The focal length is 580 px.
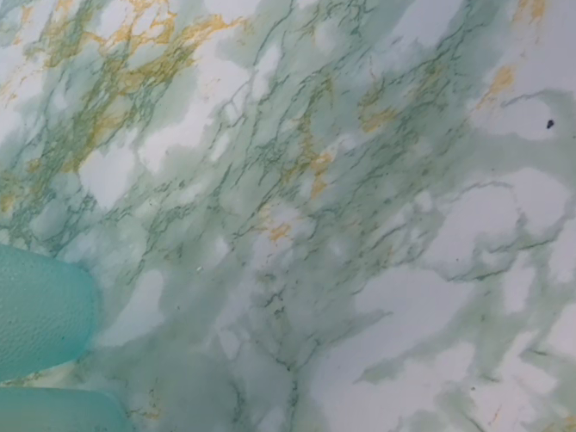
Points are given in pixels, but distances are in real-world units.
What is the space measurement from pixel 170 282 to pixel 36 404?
91 mm

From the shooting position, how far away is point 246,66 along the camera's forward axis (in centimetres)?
31.9

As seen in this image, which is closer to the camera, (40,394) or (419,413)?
(419,413)

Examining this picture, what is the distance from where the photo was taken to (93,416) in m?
0.302

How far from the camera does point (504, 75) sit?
0.839 ft

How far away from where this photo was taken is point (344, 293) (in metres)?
0.277

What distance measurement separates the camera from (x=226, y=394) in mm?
300

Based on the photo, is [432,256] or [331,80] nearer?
[432,256]

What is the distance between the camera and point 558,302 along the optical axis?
23.6 centimetres

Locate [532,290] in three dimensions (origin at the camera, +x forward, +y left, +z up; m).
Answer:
(0.241, -0.095, -0.027)

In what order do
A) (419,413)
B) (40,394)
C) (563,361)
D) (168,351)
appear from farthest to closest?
(168,351)
(40,394)
(419,413)
(563,361)

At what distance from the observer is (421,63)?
273 mm

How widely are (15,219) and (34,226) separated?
23 mm

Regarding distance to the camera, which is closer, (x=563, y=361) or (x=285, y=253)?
(x=563, y=361)

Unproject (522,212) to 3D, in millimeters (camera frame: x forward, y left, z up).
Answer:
(246, -94, 2)

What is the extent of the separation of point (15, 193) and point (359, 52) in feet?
0.872

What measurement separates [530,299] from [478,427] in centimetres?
5.2

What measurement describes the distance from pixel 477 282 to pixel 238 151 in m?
0.136

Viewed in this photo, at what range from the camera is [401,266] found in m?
0.266

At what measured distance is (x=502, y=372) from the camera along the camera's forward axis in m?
0.243

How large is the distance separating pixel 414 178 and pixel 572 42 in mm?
80

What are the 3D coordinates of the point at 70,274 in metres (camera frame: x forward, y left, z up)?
(0.339, 0.132, -0.033)

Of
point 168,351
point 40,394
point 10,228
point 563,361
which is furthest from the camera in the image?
point 10,228
